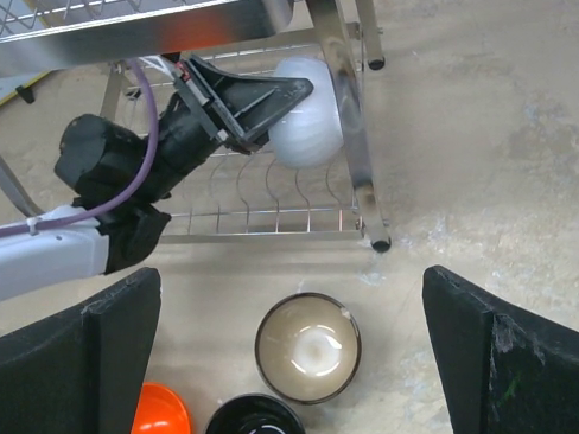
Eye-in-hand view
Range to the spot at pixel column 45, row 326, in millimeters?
Somewhere near 97 mm.
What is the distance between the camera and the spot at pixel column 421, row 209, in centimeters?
The depth is 55.8 cm.
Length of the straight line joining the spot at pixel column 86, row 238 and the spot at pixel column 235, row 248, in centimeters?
21.1 cm
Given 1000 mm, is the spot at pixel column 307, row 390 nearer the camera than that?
Yes.
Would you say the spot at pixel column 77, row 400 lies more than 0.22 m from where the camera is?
No.
